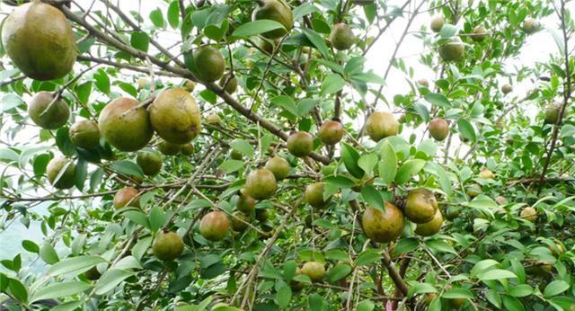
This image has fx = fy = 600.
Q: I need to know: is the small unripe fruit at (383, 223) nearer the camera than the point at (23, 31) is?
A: no
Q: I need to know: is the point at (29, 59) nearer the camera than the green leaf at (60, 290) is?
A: yes
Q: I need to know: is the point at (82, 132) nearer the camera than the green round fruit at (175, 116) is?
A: no
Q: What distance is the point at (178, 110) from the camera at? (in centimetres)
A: approx. 47.3 centimetres
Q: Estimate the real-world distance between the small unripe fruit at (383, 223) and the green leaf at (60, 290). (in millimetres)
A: approx. 281 millimetres
